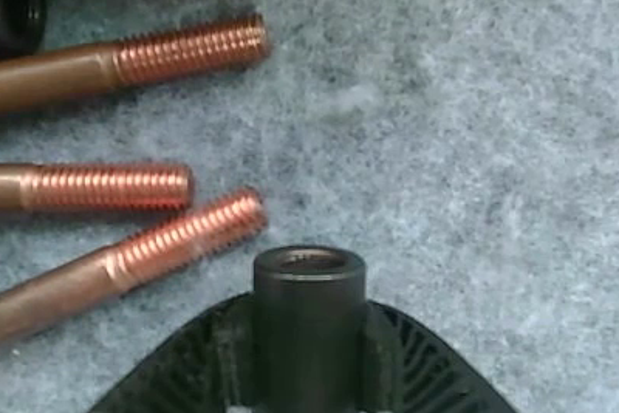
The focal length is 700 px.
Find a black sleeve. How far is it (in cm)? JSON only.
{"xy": [307, 354], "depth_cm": 11.2}
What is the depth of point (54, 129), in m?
0.140
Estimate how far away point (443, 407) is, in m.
0.098
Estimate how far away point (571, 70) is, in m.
0.136
